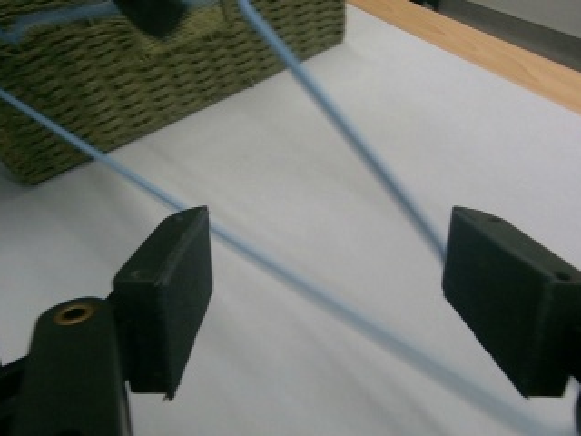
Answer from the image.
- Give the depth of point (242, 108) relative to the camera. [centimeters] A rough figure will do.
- 40 cm
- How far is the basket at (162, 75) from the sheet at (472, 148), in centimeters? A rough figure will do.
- 29 cm
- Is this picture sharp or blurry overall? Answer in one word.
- Blurry
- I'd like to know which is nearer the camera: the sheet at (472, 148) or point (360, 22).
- the sheet at (472, 148)
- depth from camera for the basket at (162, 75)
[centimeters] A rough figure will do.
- 37 cm
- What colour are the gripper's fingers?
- The gripper's fingers are black.
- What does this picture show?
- A robot gripper's two dark fingers are held over a white surface crossed by blue cords, with a woven basket behind them.
